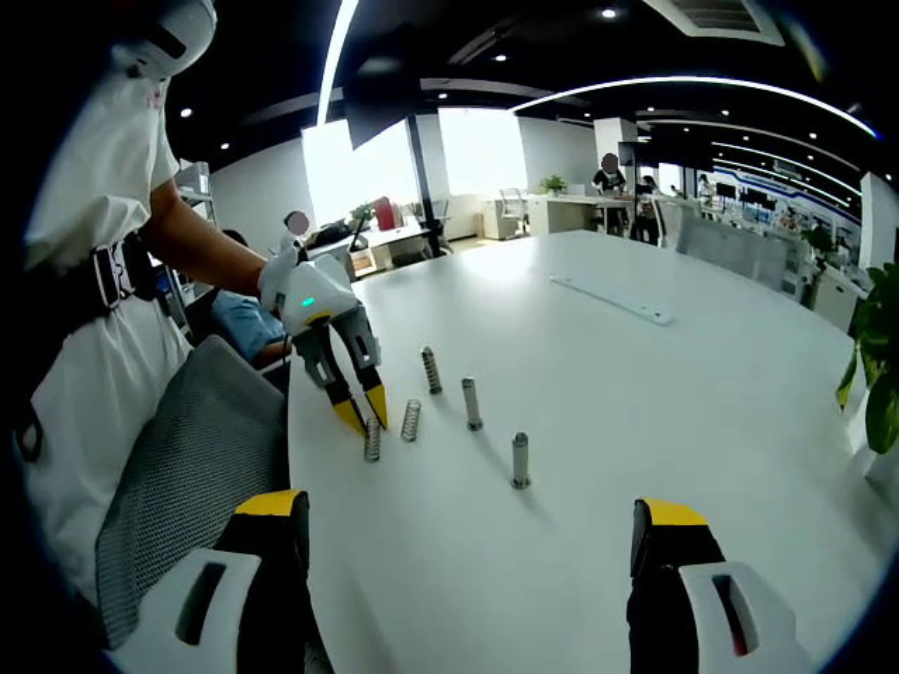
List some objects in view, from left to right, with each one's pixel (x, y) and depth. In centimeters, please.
1. metal spring: [372, 435], 30.0 cm
2. white desk: [377, 239], 104.0 cm
3. metal spring: [409, 430], 30.4 cm
4. metal pin: [427, 355], 32.9 cm
5. metal pin: [475, 421], 29.6 cm
6. gray mesh chair: [514, 207], 414.8 cm
7. metal pin: [520, 480], 23.1 cm
8. white desk: [547, 214], 354.8 cm
9. green potted plant: [554, 184], 383.2 cm
10. white plastic strip: [632, 305], 48.9 cm

